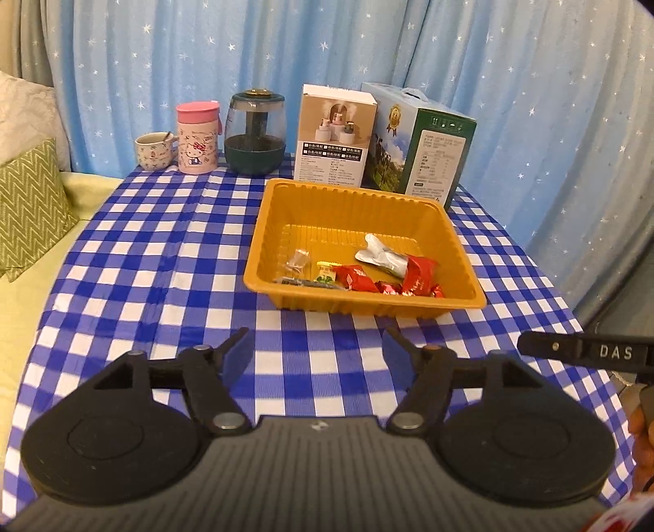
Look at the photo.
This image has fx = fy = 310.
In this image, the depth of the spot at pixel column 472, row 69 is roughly 62.4 cm.
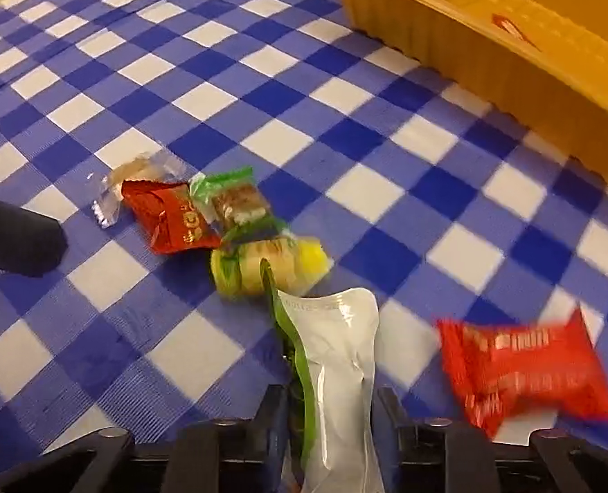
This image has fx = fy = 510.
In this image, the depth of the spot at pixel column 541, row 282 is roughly 21.2 cm.
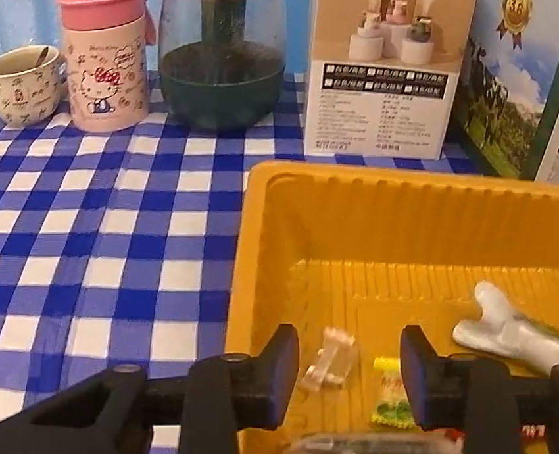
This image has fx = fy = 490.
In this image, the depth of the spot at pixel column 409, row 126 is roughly 42.8 cm.
